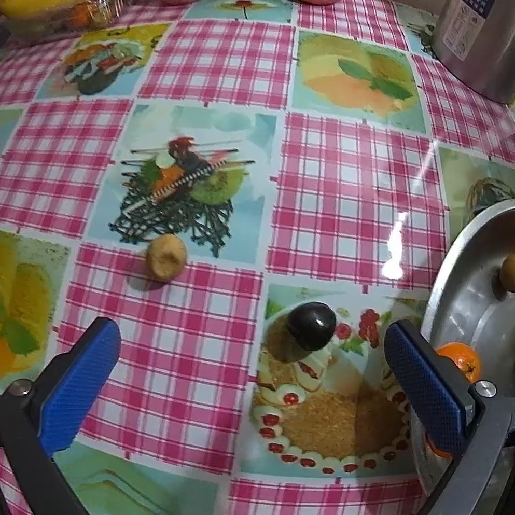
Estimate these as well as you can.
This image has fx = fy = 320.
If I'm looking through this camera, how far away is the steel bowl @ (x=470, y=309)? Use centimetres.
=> Approximately 17 centimetres.
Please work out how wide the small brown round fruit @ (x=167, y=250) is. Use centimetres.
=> Approximately 2 centimetres.
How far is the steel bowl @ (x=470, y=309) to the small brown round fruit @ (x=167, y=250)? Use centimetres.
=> Approximately 20 centimetres.
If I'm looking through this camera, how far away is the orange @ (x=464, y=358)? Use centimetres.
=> Approximately 14 centimetres.
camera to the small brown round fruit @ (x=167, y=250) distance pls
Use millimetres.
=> Approximately 167 millimetres.
